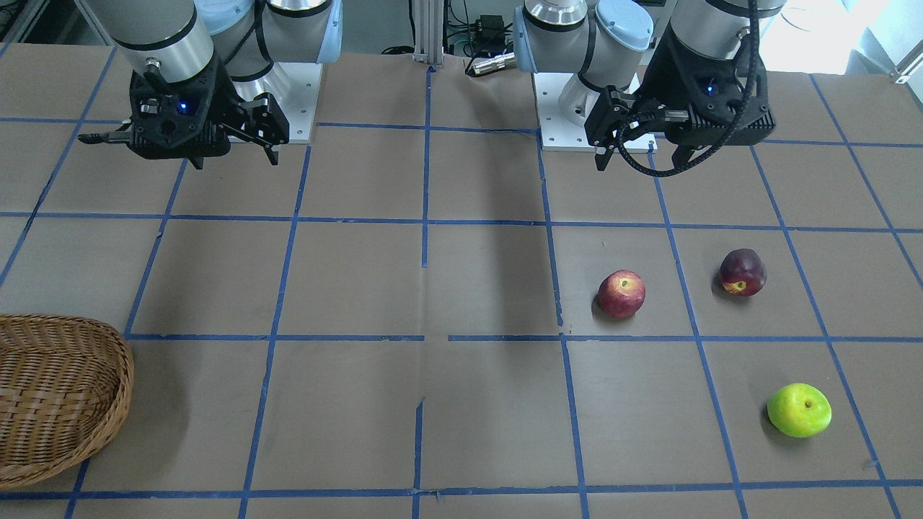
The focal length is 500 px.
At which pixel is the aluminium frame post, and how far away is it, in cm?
(428, 14), 108.8 cm
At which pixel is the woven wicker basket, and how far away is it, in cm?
(65, 383), 77.1 cm
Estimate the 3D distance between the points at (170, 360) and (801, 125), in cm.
137.8
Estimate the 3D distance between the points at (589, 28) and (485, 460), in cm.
78.2
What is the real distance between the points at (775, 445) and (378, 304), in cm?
68.3
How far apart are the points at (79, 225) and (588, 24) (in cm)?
101.7
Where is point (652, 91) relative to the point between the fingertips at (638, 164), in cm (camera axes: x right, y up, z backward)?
-2.5, 4.7, 11.0
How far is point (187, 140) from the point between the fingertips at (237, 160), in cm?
18.0
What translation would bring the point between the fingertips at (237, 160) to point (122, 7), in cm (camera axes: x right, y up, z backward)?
2.0, 6.8, 24.3
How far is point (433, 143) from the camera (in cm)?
107.2
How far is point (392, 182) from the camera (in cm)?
102.1
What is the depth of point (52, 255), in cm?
89.8
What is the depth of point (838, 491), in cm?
76.2
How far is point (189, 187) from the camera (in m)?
0.987
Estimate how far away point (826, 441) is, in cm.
79.5
